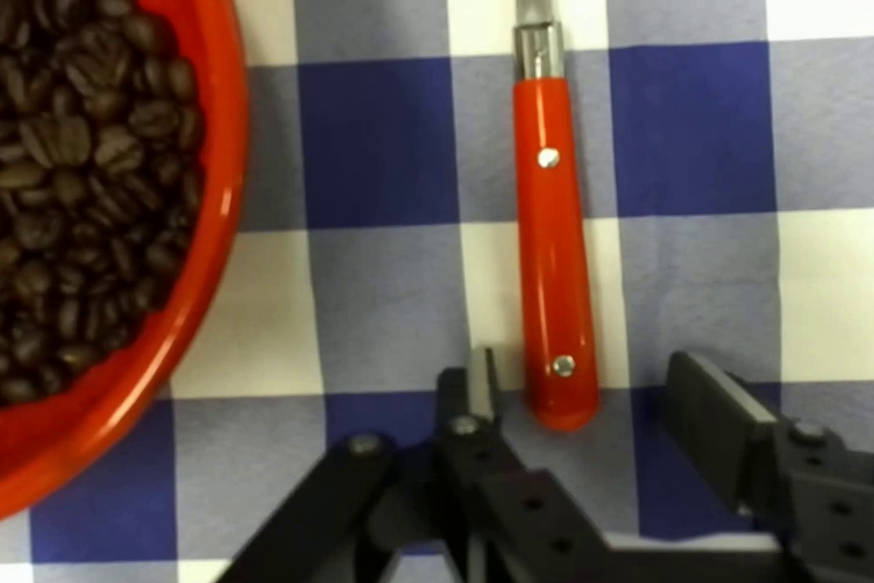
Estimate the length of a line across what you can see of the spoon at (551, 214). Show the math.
Actual span ≈ 1.5 cm
Edge pixels: (518, 217), (581, 213)
Span in the image = sqrt((581 - 518)^2 + (217 - 213)^2) = 63 px
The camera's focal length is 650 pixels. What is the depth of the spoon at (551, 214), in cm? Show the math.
Depth = focal length * actual span / span in the image = 650 * 1.5 / 63 = 15.5 cm
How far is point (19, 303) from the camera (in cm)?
16.0
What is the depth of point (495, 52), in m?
0.166
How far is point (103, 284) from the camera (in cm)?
15.6
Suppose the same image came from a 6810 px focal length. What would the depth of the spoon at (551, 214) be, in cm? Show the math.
Depth = focal length * actual span / span in the image = 6810 * 1.5 / 63 = 162.1 cm
